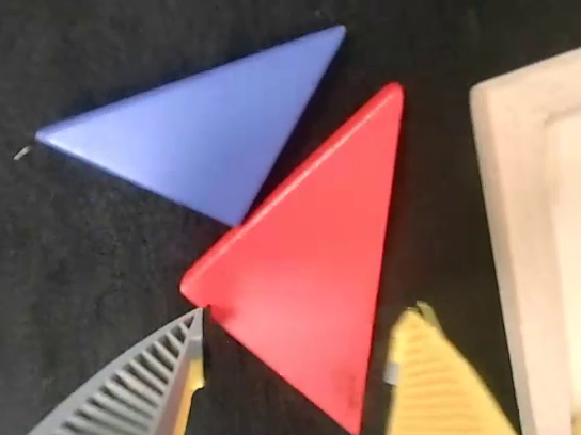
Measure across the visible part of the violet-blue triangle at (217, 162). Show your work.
True size ≈ 3.4 cm
Edges: (188, 77), (239, 223)
Apparent size = √((239 − 188)² + (223 − 77)²) = 155 px
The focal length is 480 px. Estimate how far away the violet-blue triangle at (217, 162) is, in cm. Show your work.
Depth = focal length × true size / apparent size = 480 × 3.4 / 155 = 10.5 cm
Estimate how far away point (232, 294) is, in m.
0.123
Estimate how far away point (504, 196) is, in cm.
10.7
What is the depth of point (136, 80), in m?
0.106
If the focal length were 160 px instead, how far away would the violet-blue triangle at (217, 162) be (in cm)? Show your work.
Depth = focal length × true size / apparent size = 160 × 3.4 / 155 = 3.5 cm
